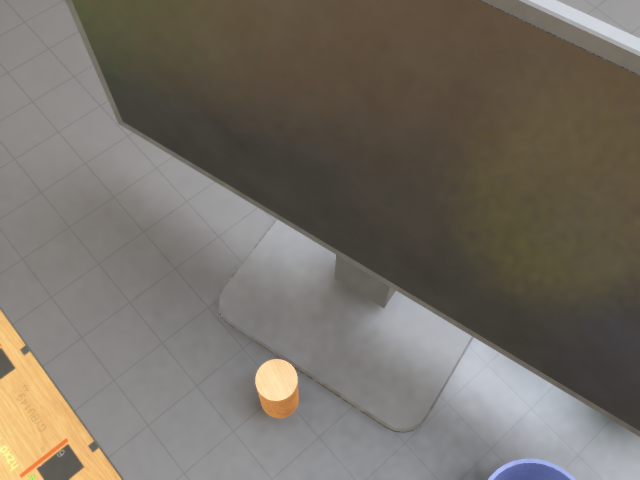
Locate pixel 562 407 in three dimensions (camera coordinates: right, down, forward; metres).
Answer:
(0.215, 0.148, 0.598)

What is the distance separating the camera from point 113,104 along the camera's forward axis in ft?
1.931

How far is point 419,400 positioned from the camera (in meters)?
0.589

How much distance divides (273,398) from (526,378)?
0.776 feet

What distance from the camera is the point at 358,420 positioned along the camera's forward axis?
590 millimetres

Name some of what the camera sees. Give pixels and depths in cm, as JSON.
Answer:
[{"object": "monitor", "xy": [406, 181], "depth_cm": 40.9}]

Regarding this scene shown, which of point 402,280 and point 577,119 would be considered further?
point 402,280

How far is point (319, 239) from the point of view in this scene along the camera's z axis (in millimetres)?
560

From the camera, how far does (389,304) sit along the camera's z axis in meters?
0.627

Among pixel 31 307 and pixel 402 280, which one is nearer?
pixel 402 280

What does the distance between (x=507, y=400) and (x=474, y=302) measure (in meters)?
0.161

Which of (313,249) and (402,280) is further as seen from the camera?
(313,249)

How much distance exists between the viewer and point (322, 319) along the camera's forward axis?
2.034ft

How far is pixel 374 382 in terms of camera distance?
59.5cm

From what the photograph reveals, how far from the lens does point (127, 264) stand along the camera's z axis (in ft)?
2.140

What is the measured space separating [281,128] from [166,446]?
0.992ft

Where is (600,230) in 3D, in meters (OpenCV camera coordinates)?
(0.141, -0.005, 0.340)

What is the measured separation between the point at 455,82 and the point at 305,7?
0.085 meters
